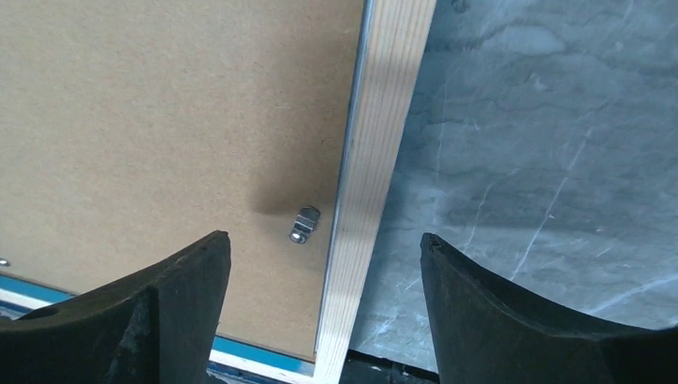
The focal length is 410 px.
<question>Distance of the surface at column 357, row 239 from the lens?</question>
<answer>The depth is 5.9 inches.</answer>
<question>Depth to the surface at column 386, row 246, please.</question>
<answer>I'd estimate 6.9 inches.</answer>
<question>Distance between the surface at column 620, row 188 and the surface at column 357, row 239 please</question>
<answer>That's roughly 3.5 inches.</answer>
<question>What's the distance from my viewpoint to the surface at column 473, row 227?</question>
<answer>The surface at column 473, row 227 sits about 6.2 inches away.</answer>
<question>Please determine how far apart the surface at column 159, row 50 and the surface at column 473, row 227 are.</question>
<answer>Roughly 5.1 inches.</answer>
